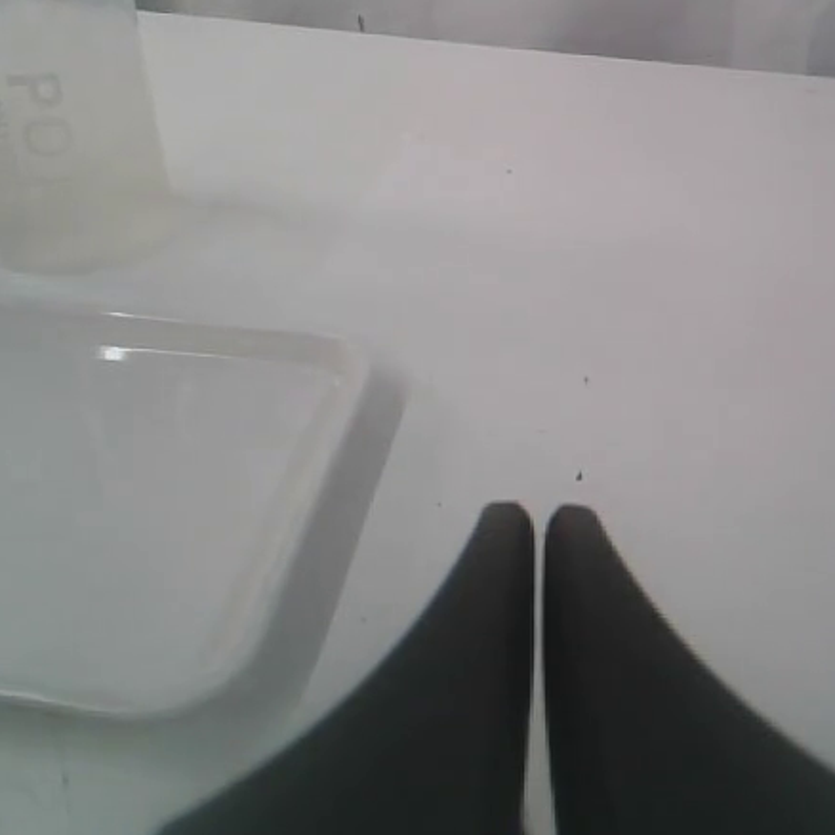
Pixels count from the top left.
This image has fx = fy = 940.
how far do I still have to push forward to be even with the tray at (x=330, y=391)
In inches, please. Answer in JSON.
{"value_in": 10.1}
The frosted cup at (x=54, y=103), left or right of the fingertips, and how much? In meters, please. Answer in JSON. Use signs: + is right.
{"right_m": -0.203}
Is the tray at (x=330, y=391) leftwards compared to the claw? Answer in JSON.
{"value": true}
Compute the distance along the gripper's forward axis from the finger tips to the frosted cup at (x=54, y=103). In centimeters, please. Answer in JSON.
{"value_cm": 32.3}
